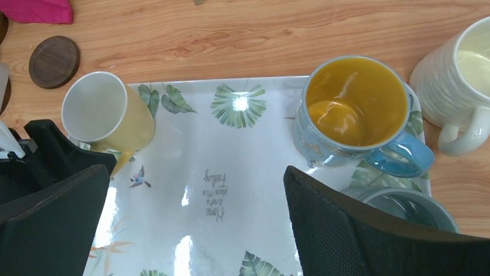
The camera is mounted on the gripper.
Which vertical edge of the frame is not the closest one to the cream mug located at (457, 77), left or right?
a. right
b. left
b.

An arrow drawn on the photo from the cream mug located at (457, 77) to the blue butterfly mug located at (354, 108) points which way horizontally, right or left?
a. right
b. left
b.

